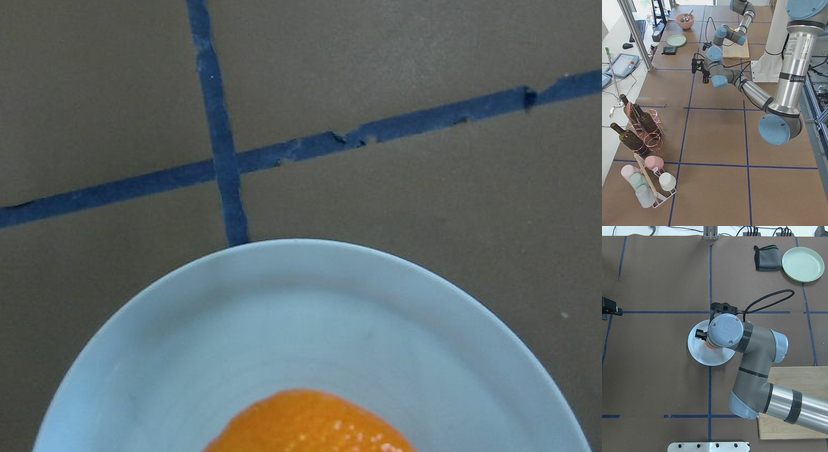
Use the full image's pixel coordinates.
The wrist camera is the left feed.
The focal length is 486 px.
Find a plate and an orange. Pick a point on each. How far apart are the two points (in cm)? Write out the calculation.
Plate: at (297, 318), depth ≈ 18.5 cm
Orange: at (312, 448), depth ≈ 12.4 cm
Offset in the image plane ≈ 2.4 cm
Depth offset = 18.5 − 12.4 = 6.1 cm
Straight-line distance = √(offset in the image plane² + depth offset²) = √(2.4² + 6.1²) = 6.6 cm
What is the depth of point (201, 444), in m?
0.181
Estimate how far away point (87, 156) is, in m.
0.221
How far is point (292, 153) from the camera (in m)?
0.206
